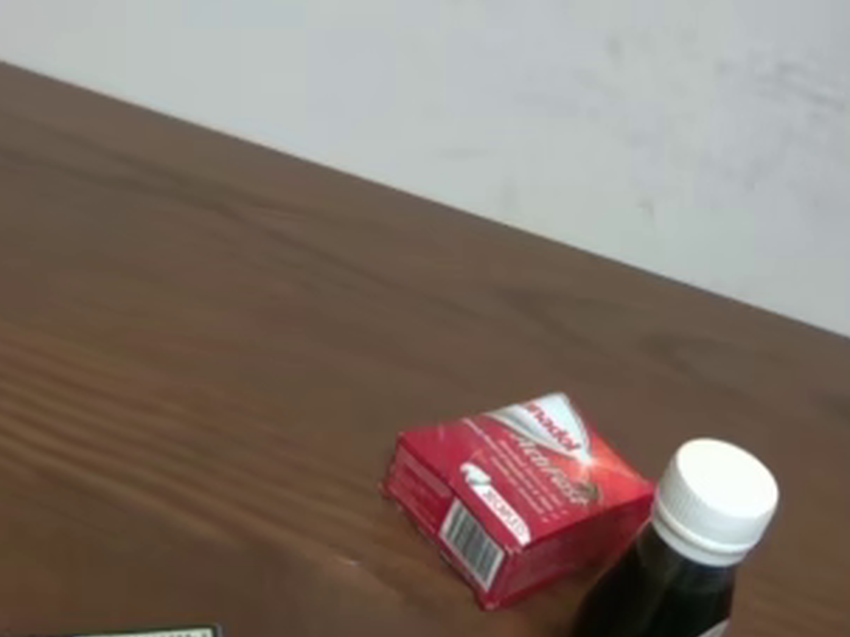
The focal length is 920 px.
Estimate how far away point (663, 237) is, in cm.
62.4
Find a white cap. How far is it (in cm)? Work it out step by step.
Location: (719, 489)
Endpoints: (688, 555), (740, 449)
Size in the image = √((740 − 688)² + (555 − 449)²) = 118 px
Physical size ≈ 3.3 cm
Distance from the camera = focal length × physical size ÷ size in the image = 920 × 3.3 ÷ 118 = 25.7 cm
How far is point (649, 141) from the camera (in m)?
0.595
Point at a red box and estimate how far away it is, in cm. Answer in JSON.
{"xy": [520, 492], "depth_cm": 33.4}
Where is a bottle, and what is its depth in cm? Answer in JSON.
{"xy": [649, 624], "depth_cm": 25.6}
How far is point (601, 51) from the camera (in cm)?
57.5
